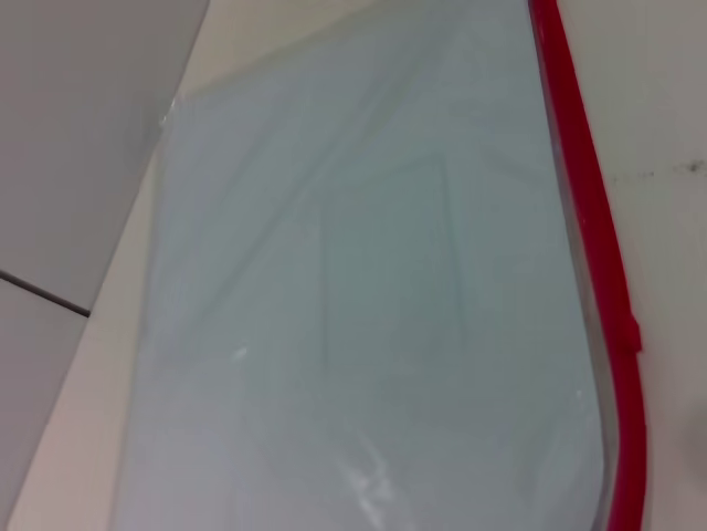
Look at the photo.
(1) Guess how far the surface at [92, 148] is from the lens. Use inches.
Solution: 14.9 in
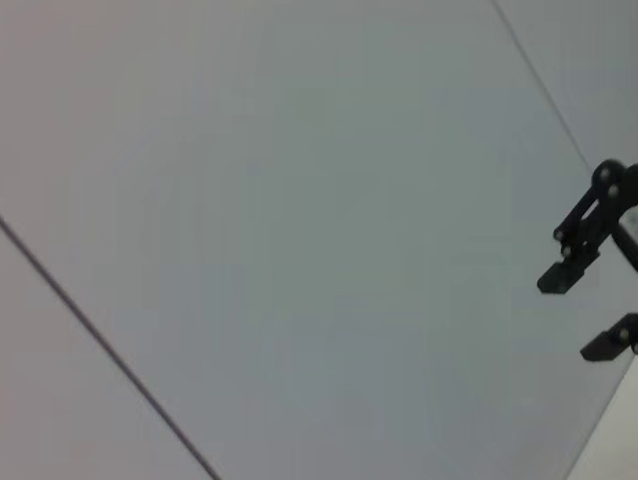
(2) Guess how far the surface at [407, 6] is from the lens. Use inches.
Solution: 21.9 in
